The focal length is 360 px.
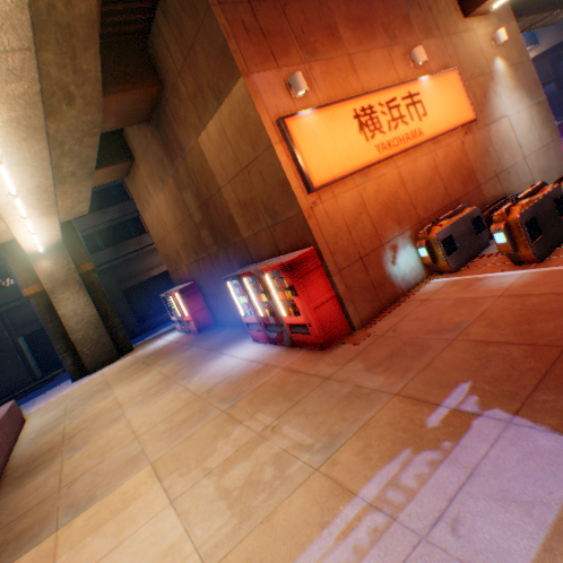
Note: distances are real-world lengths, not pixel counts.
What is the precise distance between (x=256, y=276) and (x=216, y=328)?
6.27 m

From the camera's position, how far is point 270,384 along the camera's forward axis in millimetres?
7231

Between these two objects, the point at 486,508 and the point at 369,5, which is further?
the point at 369,5

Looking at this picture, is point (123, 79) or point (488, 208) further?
point (488, 208)

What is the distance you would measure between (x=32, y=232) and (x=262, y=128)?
9.63m

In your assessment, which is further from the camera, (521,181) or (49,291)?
(49,291)

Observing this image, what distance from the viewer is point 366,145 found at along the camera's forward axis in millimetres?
8359

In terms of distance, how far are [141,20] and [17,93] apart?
234 inches

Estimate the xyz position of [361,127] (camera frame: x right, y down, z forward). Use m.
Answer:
(1.84, -3.63, 8.32)

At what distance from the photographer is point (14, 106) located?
5.27 m

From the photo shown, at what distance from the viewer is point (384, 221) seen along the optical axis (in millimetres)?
8691

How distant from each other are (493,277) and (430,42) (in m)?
7.43

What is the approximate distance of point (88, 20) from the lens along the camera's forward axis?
5.87 m

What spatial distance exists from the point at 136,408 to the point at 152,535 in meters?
5.28

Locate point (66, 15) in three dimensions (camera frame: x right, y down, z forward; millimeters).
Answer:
(-3619, -4473, 5573)

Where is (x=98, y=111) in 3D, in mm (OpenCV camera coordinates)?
(-4198, -3914, 7813)

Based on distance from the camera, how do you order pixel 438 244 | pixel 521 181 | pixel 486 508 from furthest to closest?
pixel 521 181 > pixel 438 244 > pixel 486 508

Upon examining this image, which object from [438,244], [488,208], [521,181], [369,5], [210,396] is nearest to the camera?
[210,396]

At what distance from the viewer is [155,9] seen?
29.0 ft

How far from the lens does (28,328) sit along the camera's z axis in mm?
25158

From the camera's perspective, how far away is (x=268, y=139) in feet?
24.0

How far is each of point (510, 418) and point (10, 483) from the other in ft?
32.9

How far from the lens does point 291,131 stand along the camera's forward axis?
730cm
